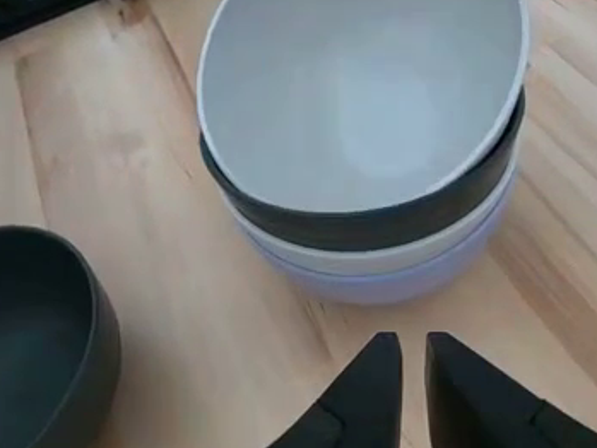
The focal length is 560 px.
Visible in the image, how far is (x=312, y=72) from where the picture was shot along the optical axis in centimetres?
29.2

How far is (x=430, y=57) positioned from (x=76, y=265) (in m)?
0.208

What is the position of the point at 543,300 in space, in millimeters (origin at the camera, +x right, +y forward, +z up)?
(134, 289, -42)

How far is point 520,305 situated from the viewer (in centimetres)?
29.1

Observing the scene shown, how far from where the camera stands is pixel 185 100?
0.466 metres

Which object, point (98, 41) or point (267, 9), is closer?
point (267, 9)

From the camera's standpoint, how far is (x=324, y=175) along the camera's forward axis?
0.284m

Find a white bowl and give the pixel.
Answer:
[361,76]

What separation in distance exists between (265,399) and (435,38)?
205 mm

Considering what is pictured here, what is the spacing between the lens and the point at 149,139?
44.5 cm

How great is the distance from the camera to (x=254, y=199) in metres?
0.226

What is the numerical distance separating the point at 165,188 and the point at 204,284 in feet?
0.301

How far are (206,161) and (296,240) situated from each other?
2.03 inches

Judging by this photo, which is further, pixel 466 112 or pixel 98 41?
pixel 98 41

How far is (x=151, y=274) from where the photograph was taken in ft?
1.199

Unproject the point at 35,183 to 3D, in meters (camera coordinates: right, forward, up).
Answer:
(-0.197, 0.448, 0.029)

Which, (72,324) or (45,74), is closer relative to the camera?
(72,324)

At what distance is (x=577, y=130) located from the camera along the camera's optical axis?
0.352 m

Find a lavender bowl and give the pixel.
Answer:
[380, 272]
